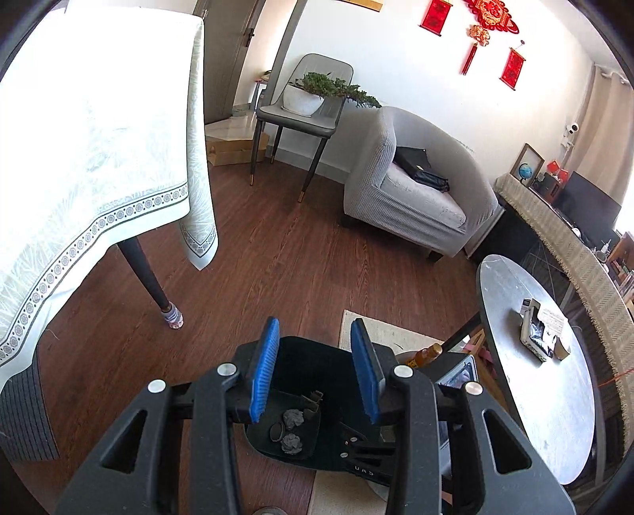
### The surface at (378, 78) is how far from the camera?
~1146 millimetres

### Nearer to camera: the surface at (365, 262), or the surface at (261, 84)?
the surface at (365, 262)

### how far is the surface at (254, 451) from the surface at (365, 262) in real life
~879 millimetres

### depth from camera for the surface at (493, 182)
~1374 millimetres

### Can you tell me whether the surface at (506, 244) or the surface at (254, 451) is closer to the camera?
the surface at (254, 451)

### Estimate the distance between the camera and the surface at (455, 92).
~1072 millimetres

